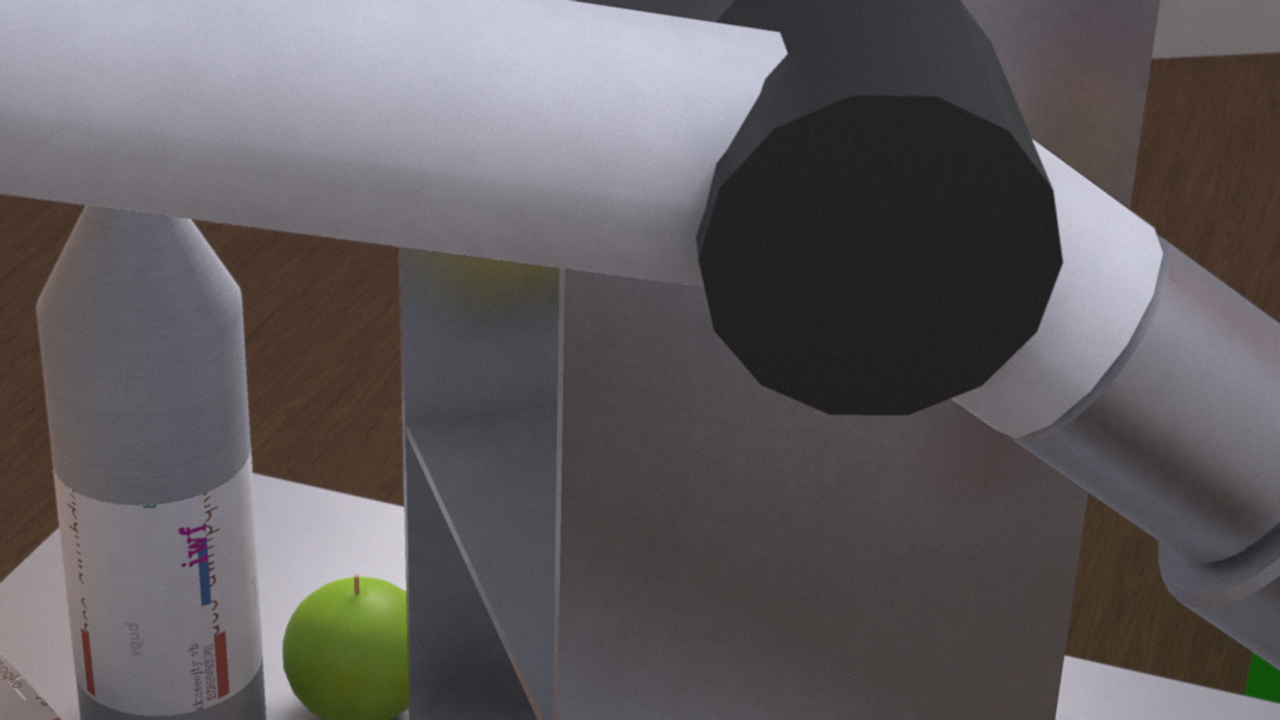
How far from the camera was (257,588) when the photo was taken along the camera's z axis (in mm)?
1103

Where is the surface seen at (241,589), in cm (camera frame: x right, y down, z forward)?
(-18.3, 10.5, 108.1)

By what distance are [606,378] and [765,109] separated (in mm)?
199

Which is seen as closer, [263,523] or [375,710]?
[375,710]

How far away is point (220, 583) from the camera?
1.066 m

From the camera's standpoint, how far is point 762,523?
30.43 inches

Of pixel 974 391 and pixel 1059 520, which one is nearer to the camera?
pixel 974 391

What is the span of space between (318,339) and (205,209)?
8.336 feet

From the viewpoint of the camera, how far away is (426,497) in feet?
3.270

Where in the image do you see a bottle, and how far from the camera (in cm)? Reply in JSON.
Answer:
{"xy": [153, 471], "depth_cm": 102.1}

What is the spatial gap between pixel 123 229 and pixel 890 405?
0.510 metres

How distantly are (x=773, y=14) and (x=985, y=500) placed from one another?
0.265m

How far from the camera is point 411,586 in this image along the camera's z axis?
3.334 ft

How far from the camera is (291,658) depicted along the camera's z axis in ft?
3.676

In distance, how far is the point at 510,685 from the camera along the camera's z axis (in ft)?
3.475

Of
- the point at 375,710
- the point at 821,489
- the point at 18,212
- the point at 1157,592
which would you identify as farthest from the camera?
the point at 18,212

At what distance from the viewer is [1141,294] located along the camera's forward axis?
574 millimetres

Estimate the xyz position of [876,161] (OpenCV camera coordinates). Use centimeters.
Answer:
(5.4, -4.5, 53.4)
